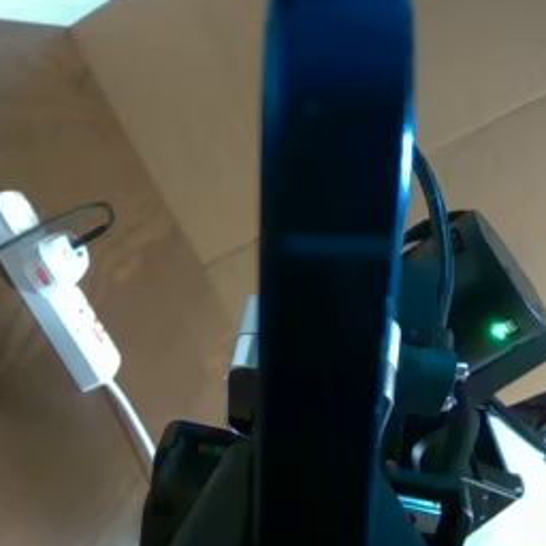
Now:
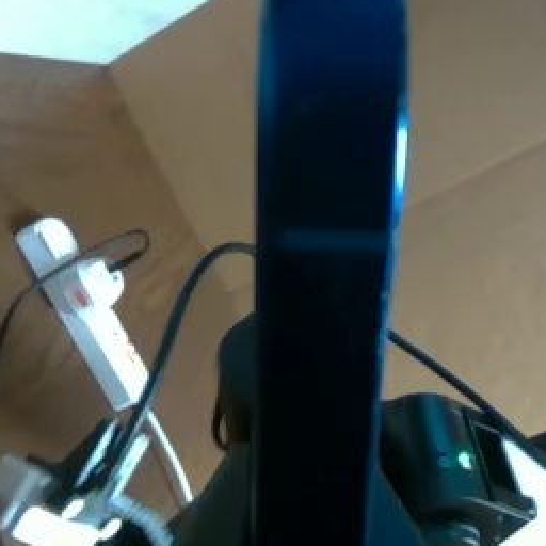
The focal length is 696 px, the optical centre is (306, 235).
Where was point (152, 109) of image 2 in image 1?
[119, 74]
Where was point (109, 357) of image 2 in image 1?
[76, 337]
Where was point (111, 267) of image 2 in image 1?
[75, 243]
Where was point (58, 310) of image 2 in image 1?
[19, 289]
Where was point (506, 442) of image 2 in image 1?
moved
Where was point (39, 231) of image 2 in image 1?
out of view
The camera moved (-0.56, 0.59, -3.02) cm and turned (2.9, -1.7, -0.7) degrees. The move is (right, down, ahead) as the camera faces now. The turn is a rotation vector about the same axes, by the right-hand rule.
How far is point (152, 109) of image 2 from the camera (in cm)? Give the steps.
Match in image 1: (119, 74)
Lens distortion: small
Without the rotation = (119, 74) rotated by (-2.9, 1.7, 0.7) degrees = (145, 110)
Disparity in x = 145 − 152 = -7 px, too small to triangulate
Depth by eye ≈ 107.8 cm
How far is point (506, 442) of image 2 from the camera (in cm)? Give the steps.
Match in image 1: it moved, so can't triangulate
Depth by eye ≈ 37.7 cm
